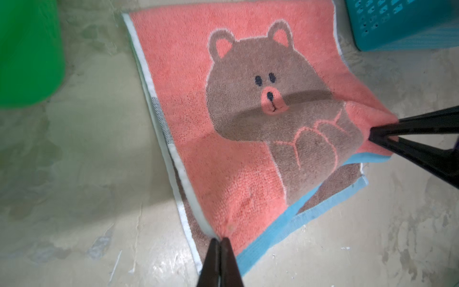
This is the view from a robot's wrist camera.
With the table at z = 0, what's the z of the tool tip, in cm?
I'd estimate 7 centimetres.
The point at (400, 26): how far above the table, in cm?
Its height is 6 centimetres.
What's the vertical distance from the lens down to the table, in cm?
It's 17 centimetres up.
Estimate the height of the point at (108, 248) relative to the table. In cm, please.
It's 0 centimetres up.
